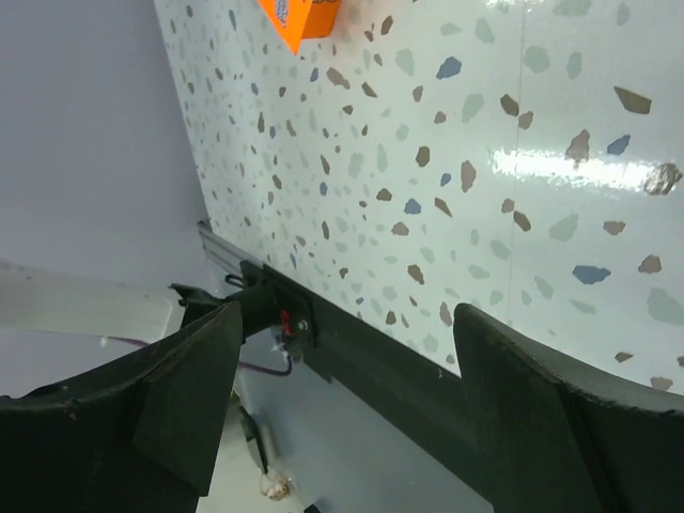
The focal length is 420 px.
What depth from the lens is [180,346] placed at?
10.2cm

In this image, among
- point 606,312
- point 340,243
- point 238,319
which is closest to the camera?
point 238,319

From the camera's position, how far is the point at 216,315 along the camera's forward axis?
0.422 feet

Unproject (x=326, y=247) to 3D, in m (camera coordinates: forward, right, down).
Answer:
(0.447, -0.025, -0.017)

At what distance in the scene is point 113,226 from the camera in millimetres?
702

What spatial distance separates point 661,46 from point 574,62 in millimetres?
35

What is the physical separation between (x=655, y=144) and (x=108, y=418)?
0.225m

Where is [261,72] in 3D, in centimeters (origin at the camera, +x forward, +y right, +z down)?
(43.1, -9.2, -19.7)

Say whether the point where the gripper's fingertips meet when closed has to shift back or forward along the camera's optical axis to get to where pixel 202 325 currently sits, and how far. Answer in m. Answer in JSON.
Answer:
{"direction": "back", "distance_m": 0.031}

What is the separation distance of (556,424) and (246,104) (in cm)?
48.6

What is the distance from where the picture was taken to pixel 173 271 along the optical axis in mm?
787

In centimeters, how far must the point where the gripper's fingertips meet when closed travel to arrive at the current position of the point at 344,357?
35.4

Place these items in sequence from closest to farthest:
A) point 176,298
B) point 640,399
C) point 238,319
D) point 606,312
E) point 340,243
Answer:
point 640,399 < point 238,319 < point 606,312 < point 340,243 < point 176,298

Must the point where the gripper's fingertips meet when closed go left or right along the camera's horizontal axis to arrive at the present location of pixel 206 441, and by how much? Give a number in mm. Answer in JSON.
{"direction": "left", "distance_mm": 37}

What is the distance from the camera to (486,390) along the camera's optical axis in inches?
4.45

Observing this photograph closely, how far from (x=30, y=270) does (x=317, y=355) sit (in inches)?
12.74

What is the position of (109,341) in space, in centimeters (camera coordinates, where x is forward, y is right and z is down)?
(73.9, -42.7, 13.9)

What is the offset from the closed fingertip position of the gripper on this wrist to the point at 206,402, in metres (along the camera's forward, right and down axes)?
(-0.037, -0.037, 0.020)

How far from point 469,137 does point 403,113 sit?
5.9 cm

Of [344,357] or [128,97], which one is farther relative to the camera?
[128,97]

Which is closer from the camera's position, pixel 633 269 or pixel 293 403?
pixel 633 269

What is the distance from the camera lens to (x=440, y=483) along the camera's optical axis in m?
0.418

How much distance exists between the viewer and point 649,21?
17.3 centimetres

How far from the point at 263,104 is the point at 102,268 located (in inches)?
17.90

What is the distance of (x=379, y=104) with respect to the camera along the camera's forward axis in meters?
0.312

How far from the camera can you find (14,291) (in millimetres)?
382

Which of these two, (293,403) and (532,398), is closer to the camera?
(532,398)
